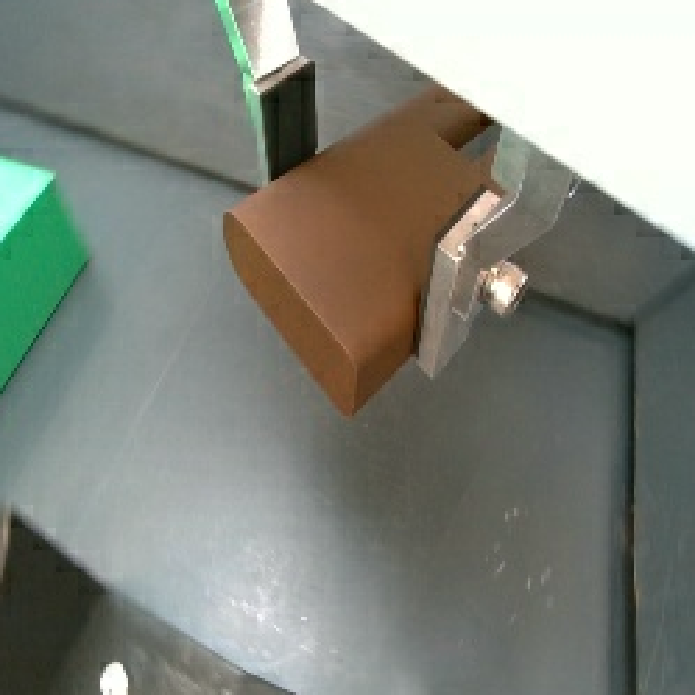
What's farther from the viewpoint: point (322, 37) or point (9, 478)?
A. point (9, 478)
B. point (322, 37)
B. point (322, 37)
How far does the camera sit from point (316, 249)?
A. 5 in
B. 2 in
A. 5 in
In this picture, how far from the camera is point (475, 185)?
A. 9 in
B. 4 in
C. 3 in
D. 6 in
D. 6 in
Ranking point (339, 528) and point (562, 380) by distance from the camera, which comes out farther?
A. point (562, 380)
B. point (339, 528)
A. point (562, 380)
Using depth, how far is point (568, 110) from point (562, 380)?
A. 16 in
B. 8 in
B. 8 in
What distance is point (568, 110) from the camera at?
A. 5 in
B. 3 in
B. 3 in
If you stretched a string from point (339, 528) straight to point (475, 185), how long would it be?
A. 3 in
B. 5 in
B. 5 in
